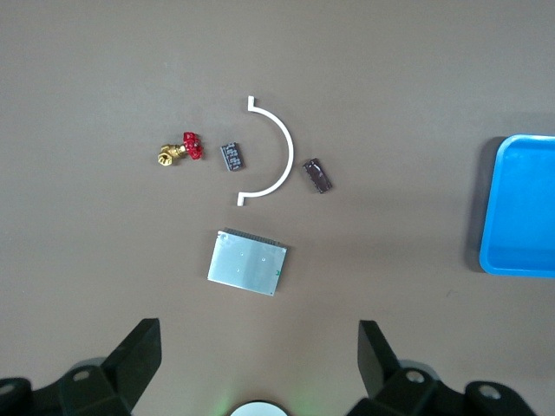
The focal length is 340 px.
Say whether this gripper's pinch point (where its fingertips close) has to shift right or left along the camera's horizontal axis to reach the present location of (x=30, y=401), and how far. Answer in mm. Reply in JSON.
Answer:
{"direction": "left", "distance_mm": 64}

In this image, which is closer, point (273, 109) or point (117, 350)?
point (117, 350)

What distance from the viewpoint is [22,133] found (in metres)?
0.625

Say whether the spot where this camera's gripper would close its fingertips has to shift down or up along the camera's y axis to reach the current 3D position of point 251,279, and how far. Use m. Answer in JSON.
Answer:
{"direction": "down", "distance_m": 0.066}

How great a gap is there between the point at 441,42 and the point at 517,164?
26.7 cm

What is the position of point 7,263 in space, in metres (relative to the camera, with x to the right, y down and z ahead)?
(-0.550, 0.105, 0.672)

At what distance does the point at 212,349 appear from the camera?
0.704 meters

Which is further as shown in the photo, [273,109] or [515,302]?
[515,302]

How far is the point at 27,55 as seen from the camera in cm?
60.0

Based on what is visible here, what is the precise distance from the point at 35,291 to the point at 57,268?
0.240ft

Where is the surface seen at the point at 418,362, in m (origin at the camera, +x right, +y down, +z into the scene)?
(0.293, 0.321, 0.708)

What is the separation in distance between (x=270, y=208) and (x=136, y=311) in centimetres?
35.3

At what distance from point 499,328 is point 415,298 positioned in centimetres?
19.2

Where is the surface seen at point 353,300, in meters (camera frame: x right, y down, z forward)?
(0.149, 0.180, 0.683)

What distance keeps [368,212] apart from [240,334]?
36.1cm

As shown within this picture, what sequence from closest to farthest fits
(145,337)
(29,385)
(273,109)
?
(29,385) < (145,337) < (273,109)

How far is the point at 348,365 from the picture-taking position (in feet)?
2.328

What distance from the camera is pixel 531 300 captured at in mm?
681

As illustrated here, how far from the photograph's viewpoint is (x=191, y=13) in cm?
58.6

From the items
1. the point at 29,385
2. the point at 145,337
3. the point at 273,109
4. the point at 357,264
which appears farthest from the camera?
the point at 357,264

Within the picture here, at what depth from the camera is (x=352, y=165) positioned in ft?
2.075

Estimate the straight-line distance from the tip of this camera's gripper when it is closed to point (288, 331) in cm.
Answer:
56.4

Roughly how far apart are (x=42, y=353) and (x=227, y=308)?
41.0 centimetres

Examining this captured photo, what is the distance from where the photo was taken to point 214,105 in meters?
0.614

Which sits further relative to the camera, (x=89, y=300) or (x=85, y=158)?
(x=89, y=300)

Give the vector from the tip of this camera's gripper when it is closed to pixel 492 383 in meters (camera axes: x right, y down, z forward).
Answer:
(0.074, -0.011, -0.065)

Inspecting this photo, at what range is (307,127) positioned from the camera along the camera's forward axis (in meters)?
0.620
